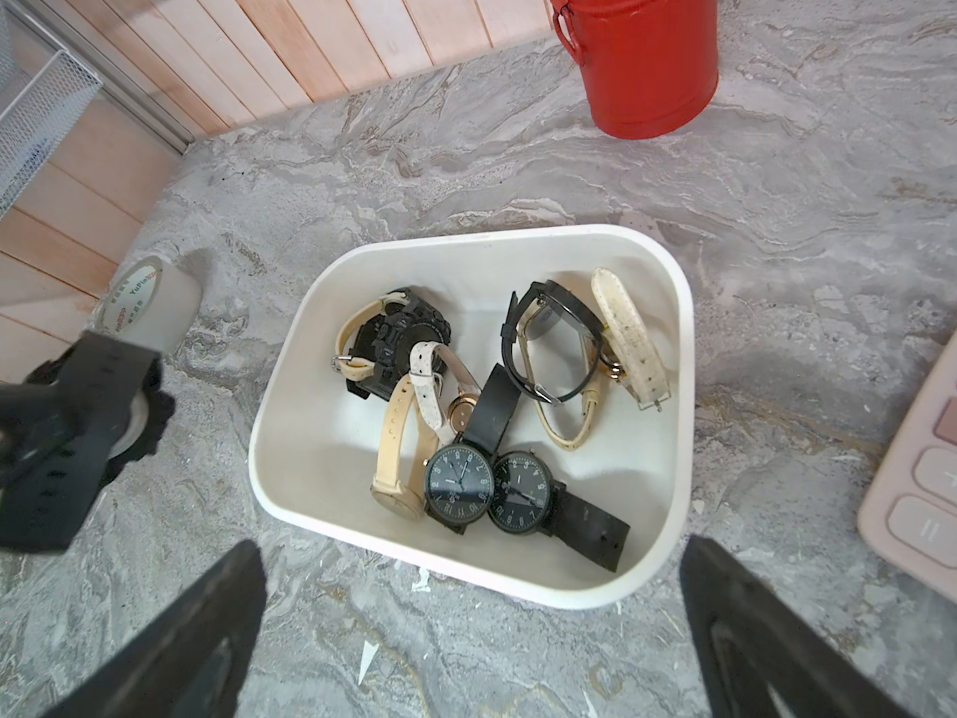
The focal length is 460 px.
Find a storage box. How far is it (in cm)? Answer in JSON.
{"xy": [312, 455], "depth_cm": 30.5}
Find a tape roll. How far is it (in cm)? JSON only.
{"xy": [149, 305], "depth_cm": 46.5}
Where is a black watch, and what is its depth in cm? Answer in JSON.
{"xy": [534, 506], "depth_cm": 24.4}
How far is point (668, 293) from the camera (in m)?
0.22
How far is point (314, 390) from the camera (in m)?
0.31
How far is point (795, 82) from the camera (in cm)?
30.3
